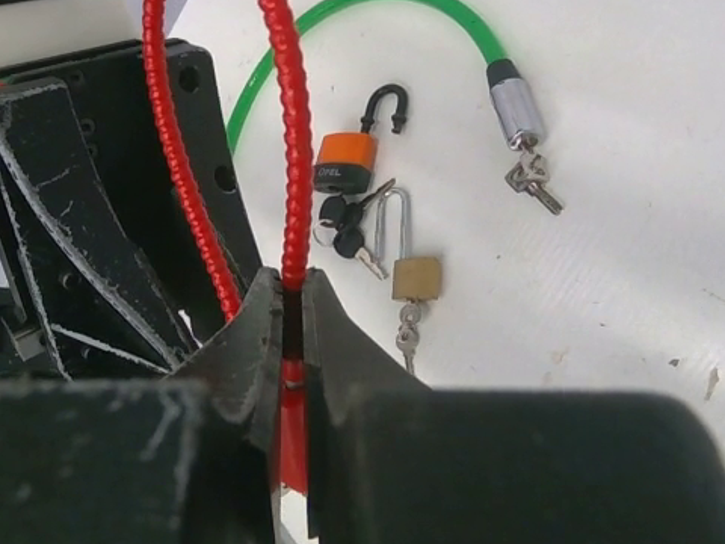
To be horizontally centred in the photo, the silver cylinder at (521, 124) would need to move left.
Shifting the silver cylinder at (521, 124) onto where the orange padlock at (348, 153) is means going, along the camera's axes, 93 mm to the left, 9 mm down and 81 mm forward.
